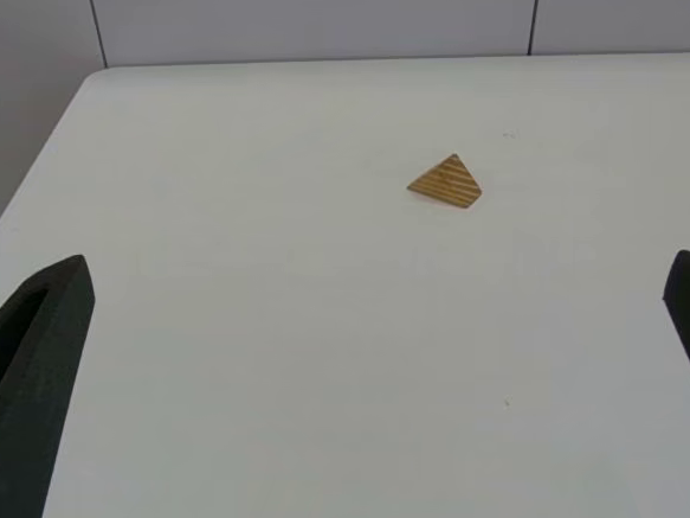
**Question:** What's the distance to the small triangular wedge at [446, 181] from the camera position in m? Answer in JSON.
**Answer:** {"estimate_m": 0.553}

**Question:** Checking: how far is the small triangular wedge at [446, 181] from point [492, 100] in m? Answer in JSON.
**Answer:** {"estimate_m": 0.146}

**Question:** Is point [603, 427] further away from the camera than point [492, 100]? Answer in JSON.
**Answer:** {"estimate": false}

**Question:** So how far is point [531, 0] from point [510, 69] in m? Answer in JSON.
**Answer:** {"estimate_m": 0.063}

